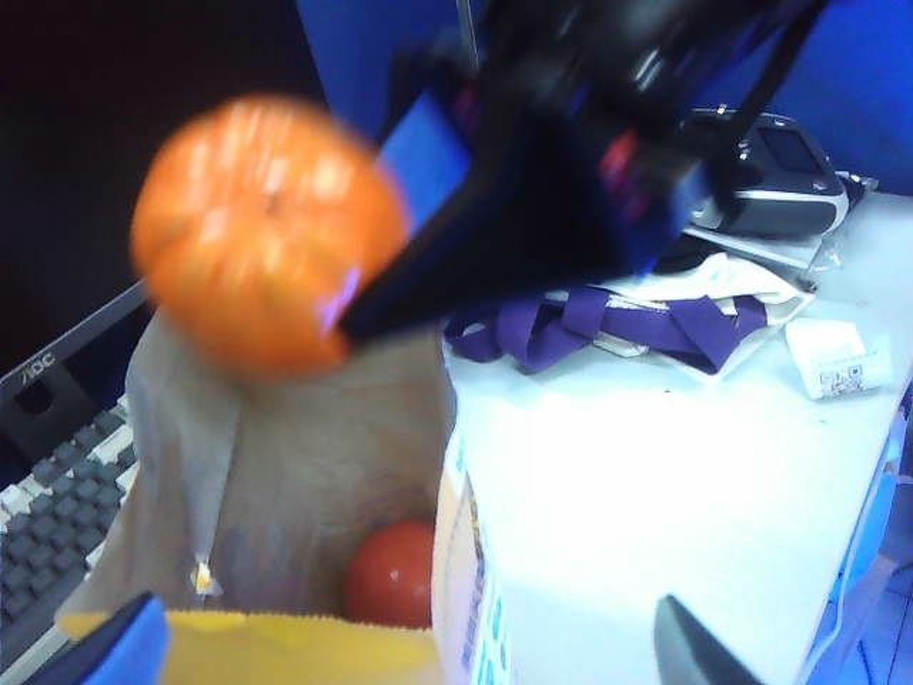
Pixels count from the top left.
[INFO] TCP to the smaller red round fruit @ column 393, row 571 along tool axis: 190 mm.
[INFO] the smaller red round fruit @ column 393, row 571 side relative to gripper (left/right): Left.
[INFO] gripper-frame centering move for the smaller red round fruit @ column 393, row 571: Left: 35 mm; down: 207 mm.
